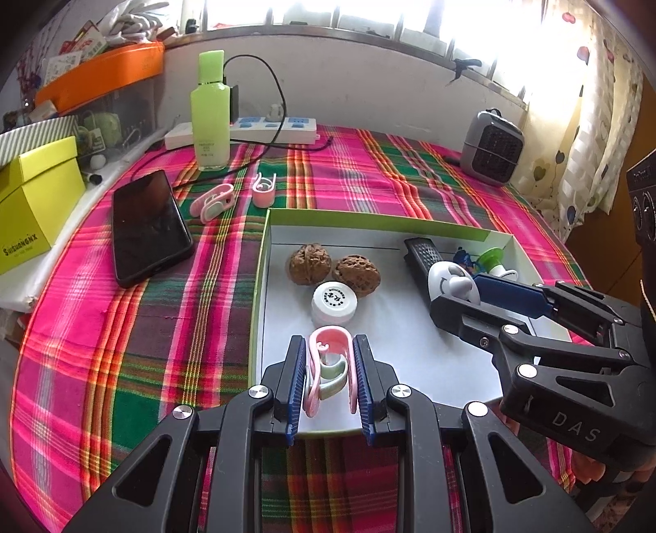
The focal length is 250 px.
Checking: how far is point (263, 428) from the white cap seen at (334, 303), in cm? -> 9.0 centimeters
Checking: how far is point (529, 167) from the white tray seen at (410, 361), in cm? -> 73.1 centimeters
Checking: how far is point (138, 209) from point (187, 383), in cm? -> 18.3 centimeters
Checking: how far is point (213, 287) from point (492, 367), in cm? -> 21.2 centimeters
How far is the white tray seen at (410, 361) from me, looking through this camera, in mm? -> 149 millimeters
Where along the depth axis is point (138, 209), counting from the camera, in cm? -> 19.3 centimeters
